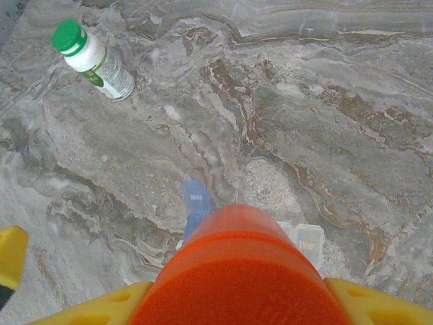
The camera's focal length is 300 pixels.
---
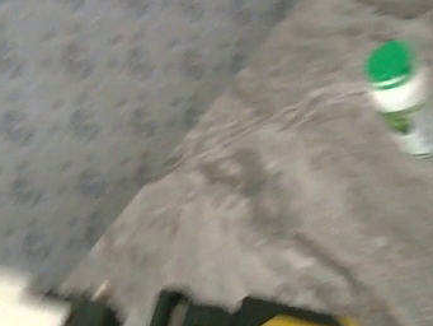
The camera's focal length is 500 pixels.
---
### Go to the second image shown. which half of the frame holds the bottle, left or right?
right

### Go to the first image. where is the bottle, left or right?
left

